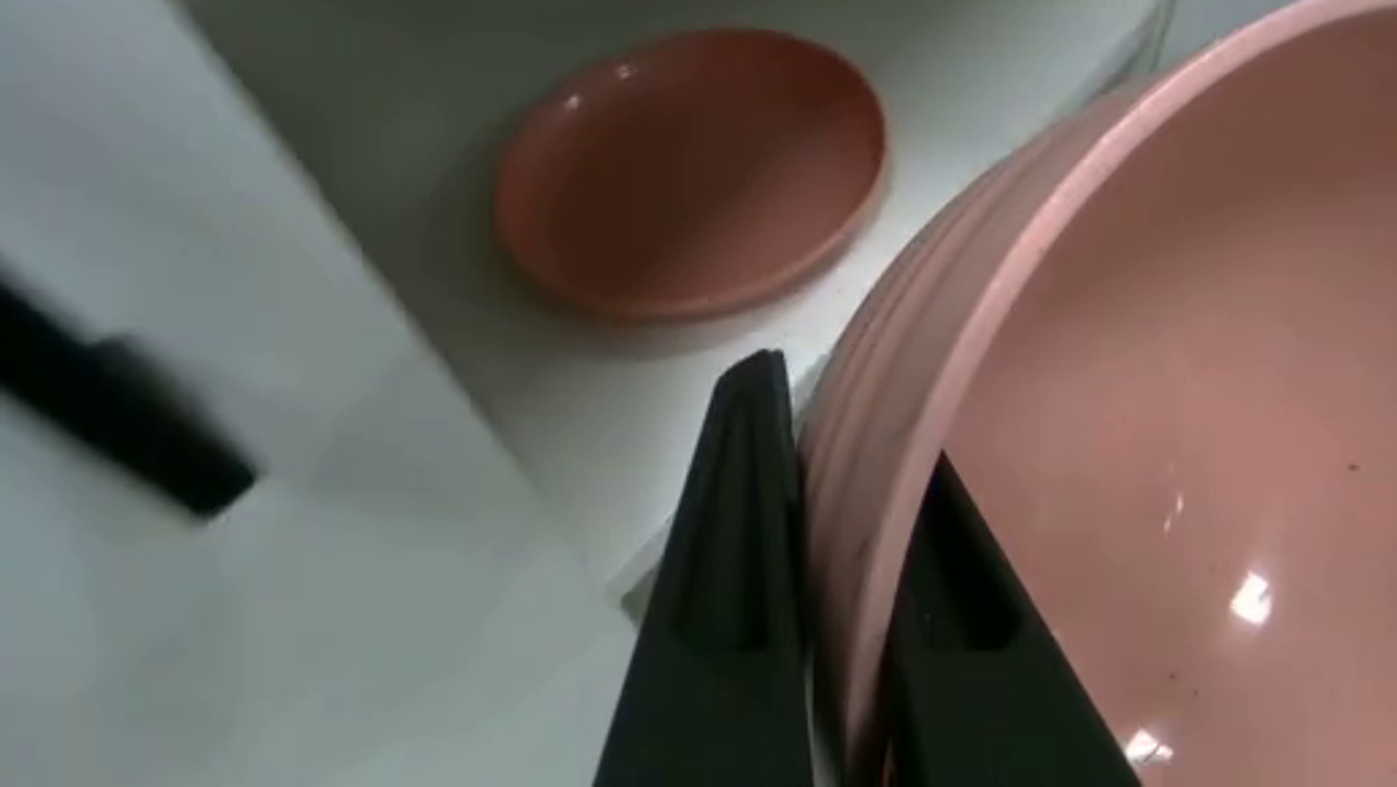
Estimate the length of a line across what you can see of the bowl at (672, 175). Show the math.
Physical size: about 17.0 cm
Edges: (501, 175), (882, 175)
Size in pixels = 882 - 501 = 381 px
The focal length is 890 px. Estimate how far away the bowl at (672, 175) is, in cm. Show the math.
Distance from the camera = focal length * physical size / size in pixels = 890 * 17.0 / 381 = 39.7 cm
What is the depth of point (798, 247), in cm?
35.6
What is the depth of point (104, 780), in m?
0.157
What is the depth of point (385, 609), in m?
0.191
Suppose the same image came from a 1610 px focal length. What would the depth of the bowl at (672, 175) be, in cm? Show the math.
Distance from the camera = focal length * physical size / size in pixels = 1610 * 17.0 / 381 = 71.8 cm
